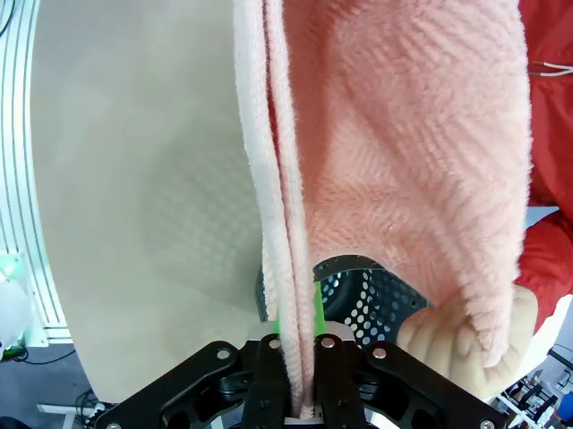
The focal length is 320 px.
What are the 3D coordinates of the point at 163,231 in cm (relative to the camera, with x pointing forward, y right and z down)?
(49.2, -19.9, 1.7)

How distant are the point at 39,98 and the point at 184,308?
434 mm

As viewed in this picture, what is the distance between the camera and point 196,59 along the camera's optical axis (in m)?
0.439

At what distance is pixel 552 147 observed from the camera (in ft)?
0.914

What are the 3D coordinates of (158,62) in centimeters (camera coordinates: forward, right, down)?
(42.2, -19.5, -23.9)

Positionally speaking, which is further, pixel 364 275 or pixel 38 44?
pixel 364 275

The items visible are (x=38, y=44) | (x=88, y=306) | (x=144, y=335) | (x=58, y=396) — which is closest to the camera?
(x=38, y=44)

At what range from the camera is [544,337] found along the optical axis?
3.632 feet

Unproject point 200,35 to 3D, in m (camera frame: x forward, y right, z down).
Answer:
(0.429, -0.133, -0.285)

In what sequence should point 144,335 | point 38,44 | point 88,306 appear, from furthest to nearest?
point 144,335 > point 88,306 > point 38,44

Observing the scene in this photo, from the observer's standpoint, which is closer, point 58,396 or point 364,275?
point 364,275

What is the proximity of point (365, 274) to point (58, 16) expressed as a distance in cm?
69.9

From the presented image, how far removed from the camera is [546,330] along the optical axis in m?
1.089

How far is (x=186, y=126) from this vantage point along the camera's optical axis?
462 millimetres

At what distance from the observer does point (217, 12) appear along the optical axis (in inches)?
16.75

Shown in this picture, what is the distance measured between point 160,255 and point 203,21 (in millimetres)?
382

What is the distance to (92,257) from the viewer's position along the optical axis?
0.464 metres

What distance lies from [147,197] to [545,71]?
574mm

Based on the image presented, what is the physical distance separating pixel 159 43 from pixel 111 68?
0.273 ft

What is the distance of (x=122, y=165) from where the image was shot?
445 mm

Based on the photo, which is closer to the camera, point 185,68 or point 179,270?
point 185,68

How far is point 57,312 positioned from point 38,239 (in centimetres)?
17.8

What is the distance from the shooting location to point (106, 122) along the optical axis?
0.421 m
